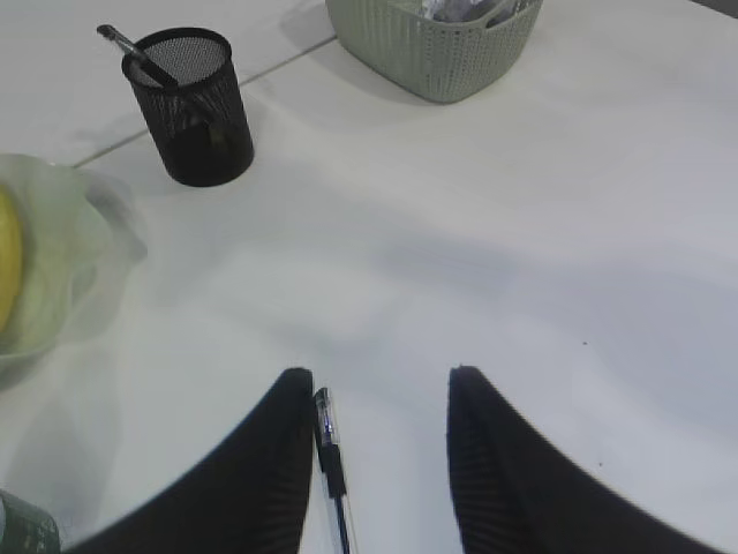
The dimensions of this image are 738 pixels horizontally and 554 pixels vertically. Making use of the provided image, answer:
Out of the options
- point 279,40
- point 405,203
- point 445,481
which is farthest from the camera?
point 279,40

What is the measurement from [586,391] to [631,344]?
0.171ft

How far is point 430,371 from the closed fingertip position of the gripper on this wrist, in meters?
0.270

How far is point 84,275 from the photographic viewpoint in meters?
0.439

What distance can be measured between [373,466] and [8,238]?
31.3cm

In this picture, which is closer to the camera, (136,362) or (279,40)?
(136,362)

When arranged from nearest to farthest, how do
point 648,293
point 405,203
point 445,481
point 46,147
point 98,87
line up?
point 445,481 < point 648,293 < point 405,203 < point 46,147 < point 98,87

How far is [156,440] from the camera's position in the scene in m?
0.359

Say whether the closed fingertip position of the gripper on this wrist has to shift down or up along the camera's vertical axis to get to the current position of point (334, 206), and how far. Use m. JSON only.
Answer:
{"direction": "up", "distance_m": 0.076}

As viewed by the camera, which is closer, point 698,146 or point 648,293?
point 648,293

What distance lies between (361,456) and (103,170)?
0.349m

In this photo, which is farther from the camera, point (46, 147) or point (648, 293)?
point (46, 147)

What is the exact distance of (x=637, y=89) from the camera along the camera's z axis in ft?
1.875

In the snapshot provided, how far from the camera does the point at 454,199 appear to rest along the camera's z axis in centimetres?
48.4

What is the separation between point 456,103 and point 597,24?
220 mm

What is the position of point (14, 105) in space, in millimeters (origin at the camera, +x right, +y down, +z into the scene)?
(-356, -153, 573)

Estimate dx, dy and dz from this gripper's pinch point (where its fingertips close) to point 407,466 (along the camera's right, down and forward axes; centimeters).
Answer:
(2.1, 9.4, 22.4)

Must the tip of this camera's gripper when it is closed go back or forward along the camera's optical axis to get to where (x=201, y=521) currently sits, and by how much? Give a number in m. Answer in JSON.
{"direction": "back", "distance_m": 0.053}

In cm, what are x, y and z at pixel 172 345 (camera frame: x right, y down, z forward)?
(-13.9, 6.2, 40.1)

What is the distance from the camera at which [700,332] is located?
0.399 metres

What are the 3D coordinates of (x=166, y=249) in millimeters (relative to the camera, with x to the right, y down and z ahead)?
(-162, -7, 455)

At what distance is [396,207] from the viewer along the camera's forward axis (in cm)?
47.9

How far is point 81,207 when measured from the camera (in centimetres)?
41.8

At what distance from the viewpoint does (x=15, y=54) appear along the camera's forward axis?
0.629m

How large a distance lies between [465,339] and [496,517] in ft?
1.056

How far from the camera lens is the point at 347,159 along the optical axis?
51.7 cm

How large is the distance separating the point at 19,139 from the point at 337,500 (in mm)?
454
